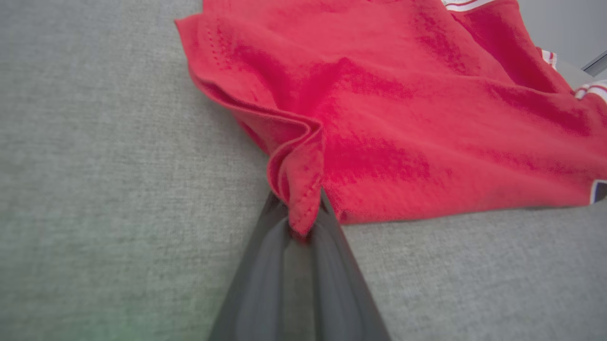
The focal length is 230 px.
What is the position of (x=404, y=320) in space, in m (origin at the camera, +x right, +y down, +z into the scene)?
(0.037, 0.058, 0.083)

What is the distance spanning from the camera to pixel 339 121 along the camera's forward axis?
11.0 centimetres

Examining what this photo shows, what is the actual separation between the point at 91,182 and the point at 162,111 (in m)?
0.04

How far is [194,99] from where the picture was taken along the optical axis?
10.6 centimetres

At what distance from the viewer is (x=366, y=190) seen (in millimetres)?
100

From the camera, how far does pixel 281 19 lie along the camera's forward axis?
0.15 m

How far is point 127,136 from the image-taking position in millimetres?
89

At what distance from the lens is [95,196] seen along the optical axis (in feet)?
0.25

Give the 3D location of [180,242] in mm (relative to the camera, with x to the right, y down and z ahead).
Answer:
(-40, 26, 76)

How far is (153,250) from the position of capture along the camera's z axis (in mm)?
73

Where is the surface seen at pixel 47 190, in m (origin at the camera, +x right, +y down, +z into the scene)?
(-0.083, 0.009, 0.073)

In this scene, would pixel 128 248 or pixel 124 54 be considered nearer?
pixel 128 248

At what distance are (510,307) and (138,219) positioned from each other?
156 millimetres

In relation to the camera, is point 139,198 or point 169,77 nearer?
point 139,198

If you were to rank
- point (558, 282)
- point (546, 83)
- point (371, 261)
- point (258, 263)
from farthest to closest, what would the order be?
point (546, 83), point (558, 282), point (371, 261), point (258, 263)

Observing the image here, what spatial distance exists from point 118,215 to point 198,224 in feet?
0.08

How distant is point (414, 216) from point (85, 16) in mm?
196

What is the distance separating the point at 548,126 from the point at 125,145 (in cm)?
24.7

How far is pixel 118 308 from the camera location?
64 mm

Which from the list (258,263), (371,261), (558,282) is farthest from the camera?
(558,282)

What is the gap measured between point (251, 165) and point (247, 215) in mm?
22

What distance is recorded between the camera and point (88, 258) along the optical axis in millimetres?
67

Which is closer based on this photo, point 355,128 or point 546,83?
point 355,128
